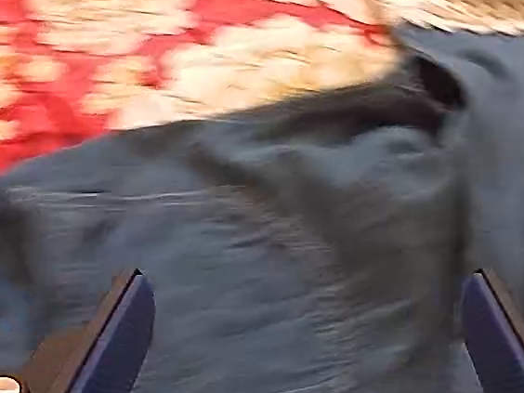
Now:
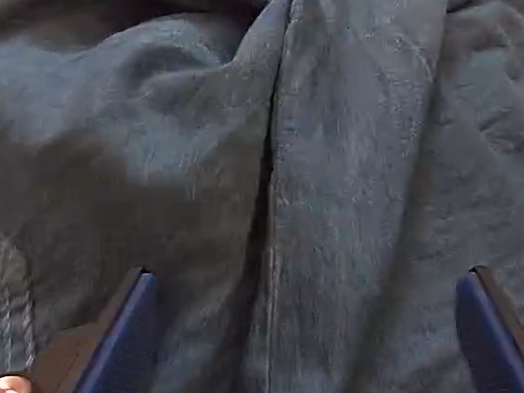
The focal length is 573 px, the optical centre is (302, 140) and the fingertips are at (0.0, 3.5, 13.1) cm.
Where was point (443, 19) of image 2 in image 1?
out of view
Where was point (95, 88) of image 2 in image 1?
[363, 162]
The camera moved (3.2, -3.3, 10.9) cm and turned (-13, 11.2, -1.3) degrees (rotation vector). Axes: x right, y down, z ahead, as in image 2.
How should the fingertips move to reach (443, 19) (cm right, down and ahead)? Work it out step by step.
Same point in image 1: out of view, so can't triangulate
Depth ≈ 20.9 cm
Right of the camera ≈ 5.3 cm
Down from the camera ≈ -4.6 cm
Offset = (right, down, depth) − fingertips = (5.3, -4.6, 20.9) − (0.0, 3.5, 13.1) = (5.3, -8.1, 7.8) cm
Between the fingers? no
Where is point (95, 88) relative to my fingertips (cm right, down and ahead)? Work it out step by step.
Same point in image 1: (363, 162)
Lens distortion: too large to triangulate
Depth ≈ 12.9 cm
Right of the camera ≈ -4.9 cm
Down from the camera ≈ -1.2 cm
Offset = (right, down, depth) − fingertips = (-4.9, -1.2, 12.9) − (0.0, 3.5, 13.1) = (-4.9, -4.7, -0.2) cm
Between the fingers? no
